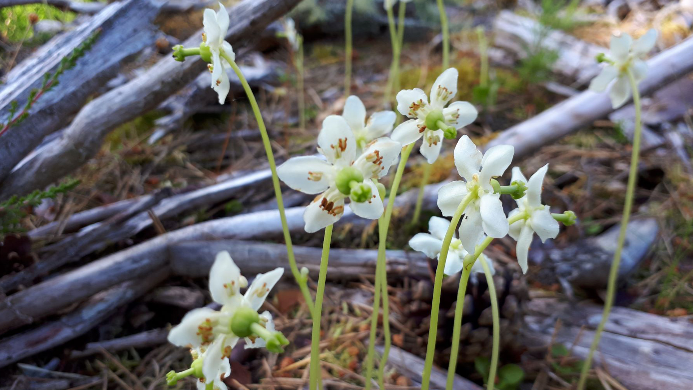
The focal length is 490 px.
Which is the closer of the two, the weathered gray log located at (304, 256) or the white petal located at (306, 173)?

the white petal

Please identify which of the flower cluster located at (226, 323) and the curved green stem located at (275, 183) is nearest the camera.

the flower cluster

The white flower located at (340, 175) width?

0.8 inches

